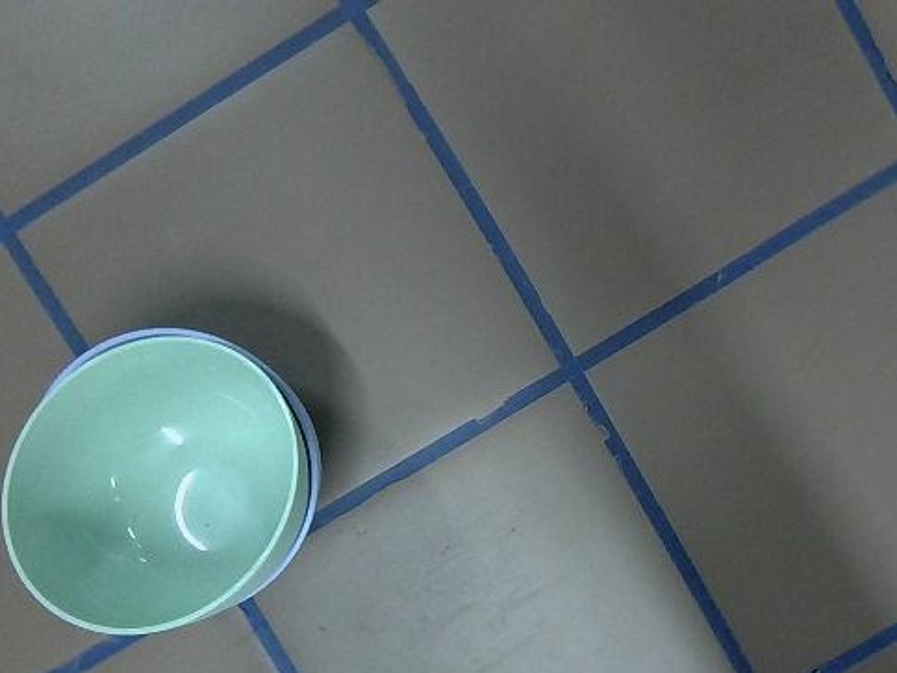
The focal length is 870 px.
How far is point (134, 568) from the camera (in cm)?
45.5
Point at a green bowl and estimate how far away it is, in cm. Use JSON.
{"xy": [149, 492], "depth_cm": 47.4}
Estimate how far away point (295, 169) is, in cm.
48.3
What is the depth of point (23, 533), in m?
0.422
